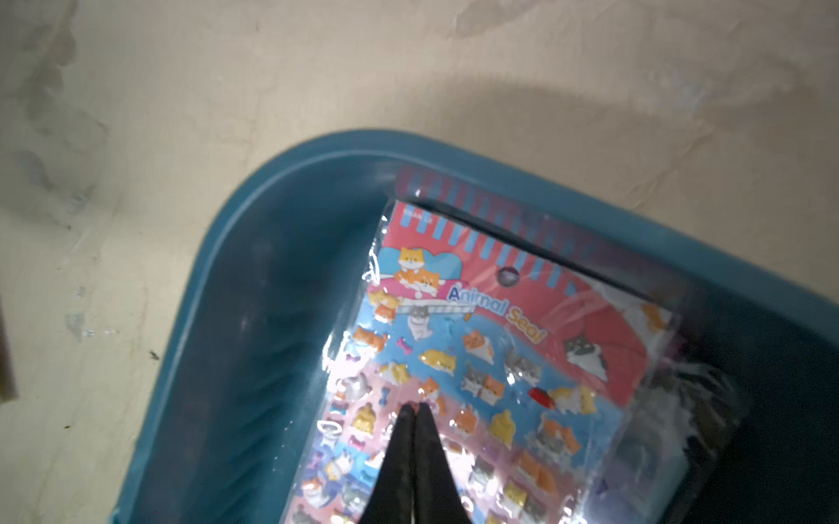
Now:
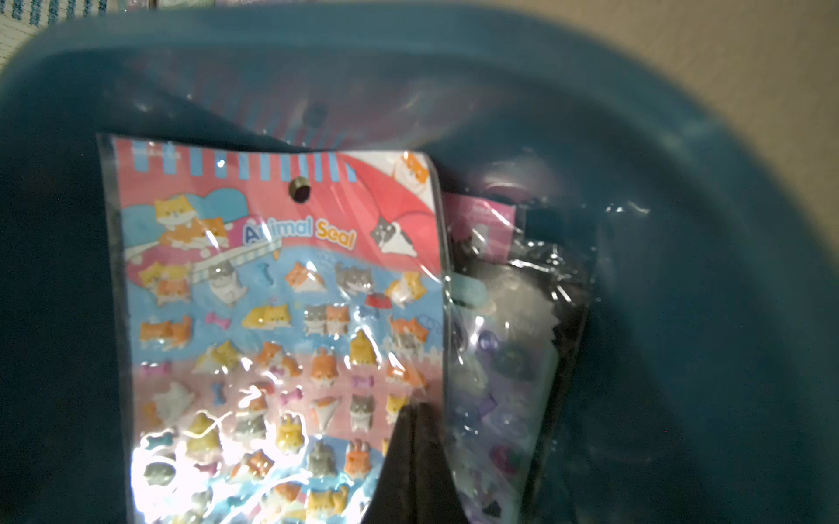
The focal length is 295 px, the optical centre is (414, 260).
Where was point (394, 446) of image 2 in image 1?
on the gripper
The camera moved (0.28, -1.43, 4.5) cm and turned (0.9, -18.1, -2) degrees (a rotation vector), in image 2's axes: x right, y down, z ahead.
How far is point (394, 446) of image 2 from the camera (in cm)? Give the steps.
Match in image 1: it moves with the camera, so can't triangulate
Estimated depth ≈ 7.6 cm
